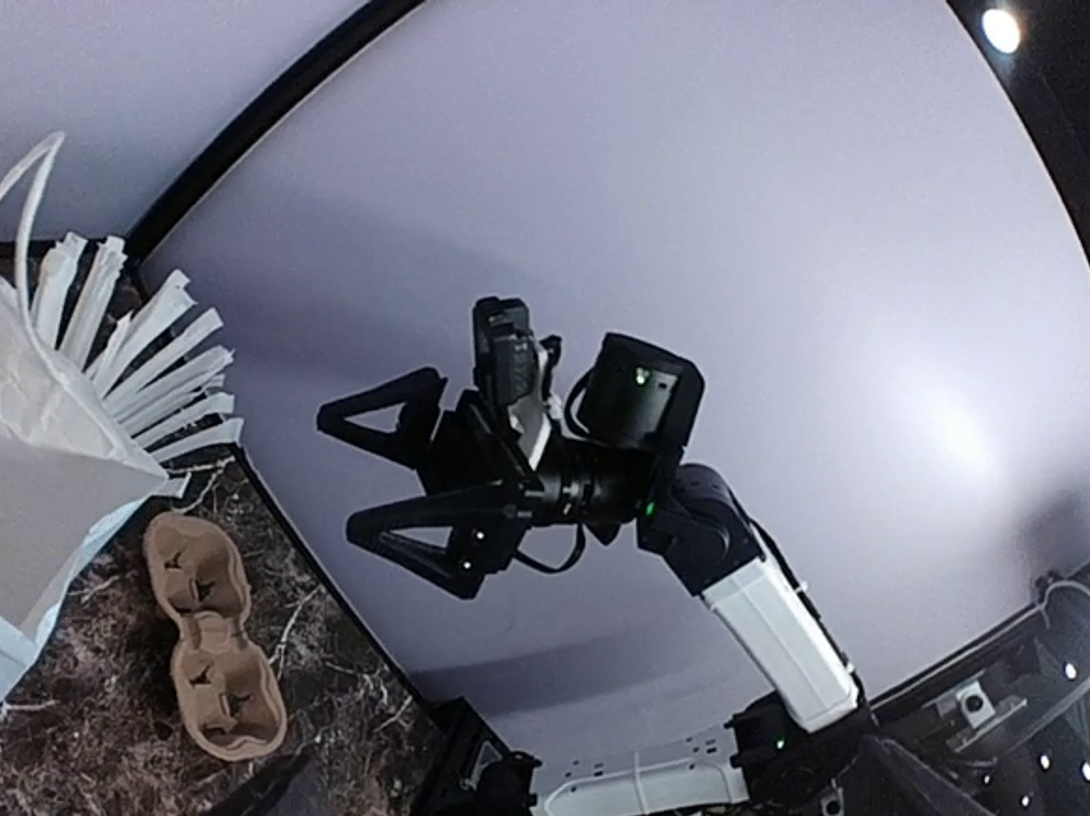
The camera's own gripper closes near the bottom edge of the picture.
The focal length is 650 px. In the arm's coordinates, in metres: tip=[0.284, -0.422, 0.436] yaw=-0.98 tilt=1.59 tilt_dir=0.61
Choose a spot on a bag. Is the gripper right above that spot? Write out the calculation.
Bag: at (74, 426)
Where the gripper would land: below the picture
Offset right in the picture ≈ -0.142 m
Offset up in the picture ≈ 0.141 m
Picture right, in the arm's axes = (cos(yaw), sin(yaw)) = (cos(-0.98), sin(-0.98)) = (0.557, -0.830)
Picture up, in the arm's axes = (-sin(yaw), cos(yaw)) = (0.830, 0.557)
Move = offset right × picture right + offset up × picture up = -0.142 × (0.557, -0.830) + 0.141 × (0.830, 0.557) = (0.038, 0.196) m
New position = tip + move = (0.284, -0.422) + (0.038, 0.196) = (0.322, -0.226) m
Distance to move = √(0.038² + 0.196²) = 0.200 m
Lined up (within 0.02 m)? 0.200 ≥ 0.02, so no
